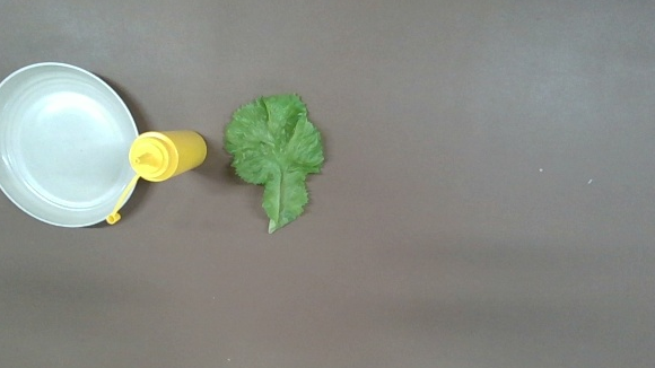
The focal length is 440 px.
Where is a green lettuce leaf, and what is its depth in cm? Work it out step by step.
Location: (274, 146)
Edge pixels: (250, 103), (306, 203)
Span in pixels = √((306 - 250)² + (203 - 103)²) = 115 px
Actual span ≈ 14.1 cm
Depth = focal length × actual span / span in pixels = 440 × 14.1 / 115 = 53.9 cm
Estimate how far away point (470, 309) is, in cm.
59.4
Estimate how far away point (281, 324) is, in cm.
61.0
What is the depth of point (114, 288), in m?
0.606
